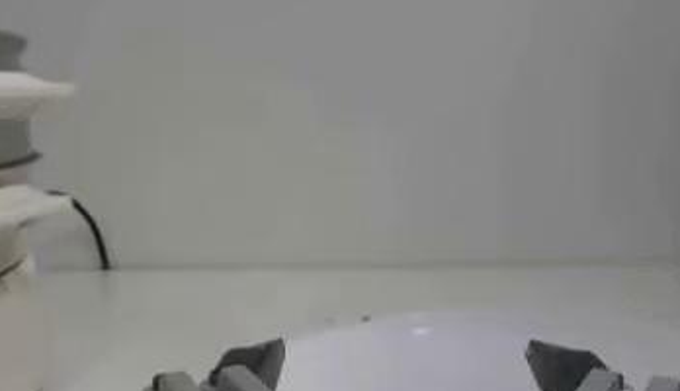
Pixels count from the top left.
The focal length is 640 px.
The estimated depth of pixel (x=327, y=370) from the camera is 0.407 metres.
The camera sees pixel (x=467, y=171) at a depth of 0.633 metres.
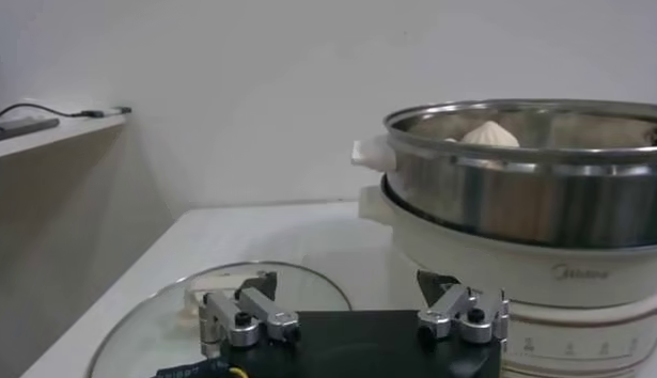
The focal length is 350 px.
The estimated depth of pixel (x=431, y=106) from the camera is 0.468 metres.
The camera sees pixel (x=382, y=62) at a depth of 0.661 metres.
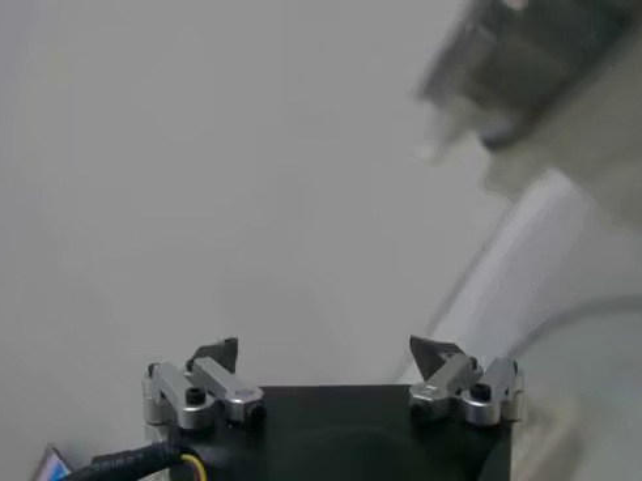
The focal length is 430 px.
The estimated depth of pixel (x=20, y=445) from the camera is 0.759 metres.
The camera sees pixel (x=190, y=58) at a depth of 0.653 metres.
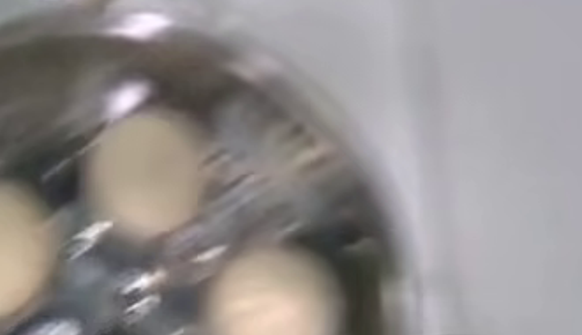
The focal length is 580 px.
The estimated depth of pixel (x=270, y=309) from the camera is 0.313 metres.
The camera sees pixel (x=286, y=253) at a depth of 0.338 metres.
